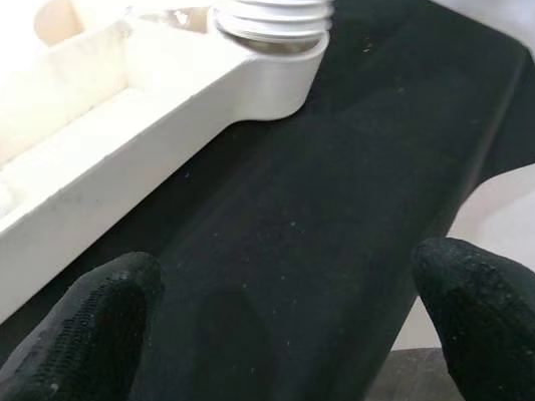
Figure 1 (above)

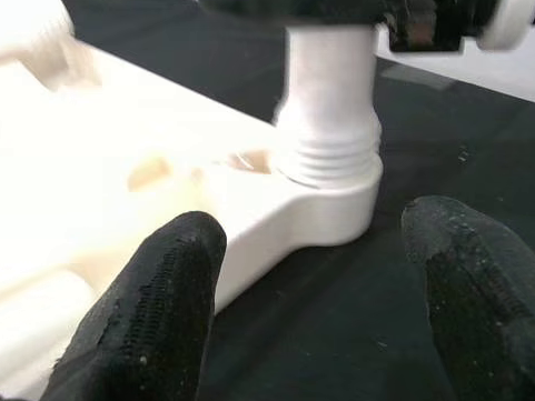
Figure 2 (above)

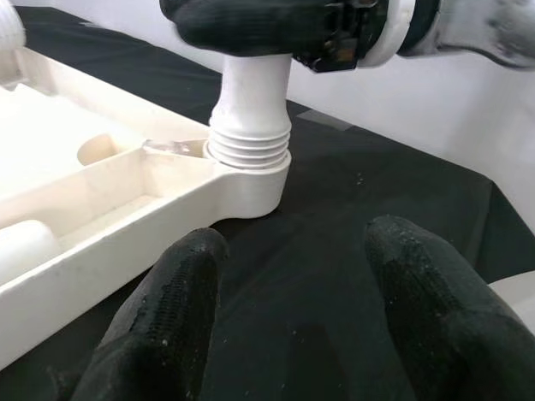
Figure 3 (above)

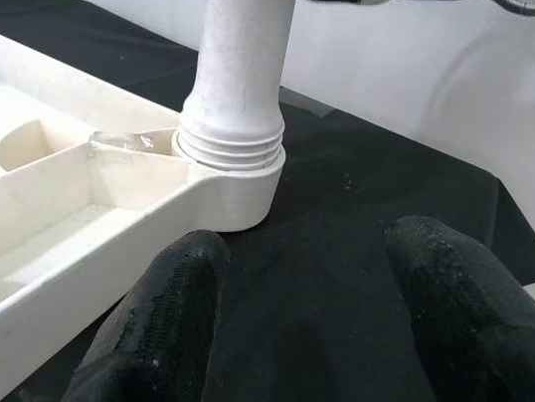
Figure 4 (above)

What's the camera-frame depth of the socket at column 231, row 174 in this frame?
8.2 inches.
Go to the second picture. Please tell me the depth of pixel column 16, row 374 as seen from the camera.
5.7 inches.
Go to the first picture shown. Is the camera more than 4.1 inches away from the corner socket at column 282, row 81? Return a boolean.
True
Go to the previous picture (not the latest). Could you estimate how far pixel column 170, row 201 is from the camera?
7.4 inches.
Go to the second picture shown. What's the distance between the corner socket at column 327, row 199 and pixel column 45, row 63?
10.6 inches.
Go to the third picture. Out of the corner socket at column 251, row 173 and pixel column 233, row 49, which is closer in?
Pixel column 233, row 49.
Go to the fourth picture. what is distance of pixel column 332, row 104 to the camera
17.4 inches.
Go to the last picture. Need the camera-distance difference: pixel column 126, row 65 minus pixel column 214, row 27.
9.3 inches.
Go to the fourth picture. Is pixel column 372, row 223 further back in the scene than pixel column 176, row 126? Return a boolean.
True
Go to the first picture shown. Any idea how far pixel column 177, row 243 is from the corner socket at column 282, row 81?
3.9 inches.
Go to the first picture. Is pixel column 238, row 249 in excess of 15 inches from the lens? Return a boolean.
False
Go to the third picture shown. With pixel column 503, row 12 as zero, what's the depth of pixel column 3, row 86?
5.6 inches.
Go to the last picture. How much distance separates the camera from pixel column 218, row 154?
8.0 inches.
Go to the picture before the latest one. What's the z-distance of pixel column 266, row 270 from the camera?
8.7 inches.
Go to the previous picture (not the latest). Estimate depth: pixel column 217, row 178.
8.4 inches.
